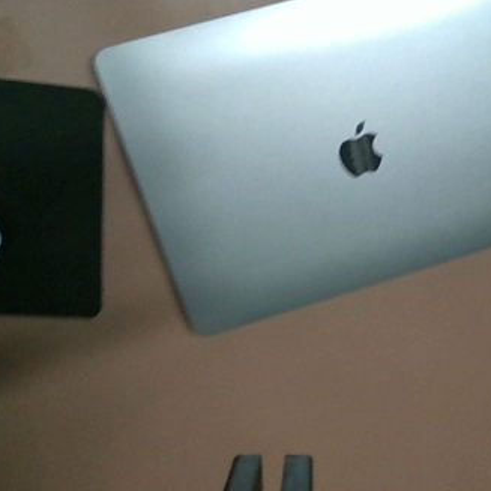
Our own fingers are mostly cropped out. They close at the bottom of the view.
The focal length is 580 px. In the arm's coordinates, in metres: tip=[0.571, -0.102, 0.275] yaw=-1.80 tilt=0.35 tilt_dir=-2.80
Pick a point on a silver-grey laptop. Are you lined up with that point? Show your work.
Silver-grey laptop: at (338, 141)
Spot straight below the gripper: (221, 220)
Offset right in the image ≈ 0.086 m
Offset up in the image ≈ 0.050 m
Image right, in the arm's axes = (cos(yaw), sin(yaw)) = (cos(-1.80), sin(-1.80)) = (-0.227, -0.974)
Image up, in the arm's axes = (-sin(yaw), cos(yaw)) = (0.974, -0.227)
Move = offset right × image right + offset up × image up = 0.086 × (-0.227, -0.974) + 0.050 × (0.974, -0.227) = (0.029, -0.095) m
Target = tip + move = (0.571, -0.102) + (0.029, -0.095) = (0.600, -0.197) m
Distance to move = √(0.029² + (-0.095)²) = 0.099 m
Lined up (within 0.02 m)? 0.099 ≥ 0.02, so no
